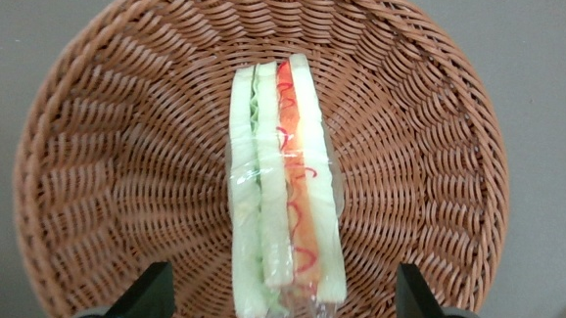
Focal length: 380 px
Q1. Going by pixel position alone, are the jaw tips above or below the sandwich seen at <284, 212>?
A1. below

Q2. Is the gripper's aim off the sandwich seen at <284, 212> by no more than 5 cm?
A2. yes

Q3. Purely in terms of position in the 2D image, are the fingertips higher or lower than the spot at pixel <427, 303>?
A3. higher

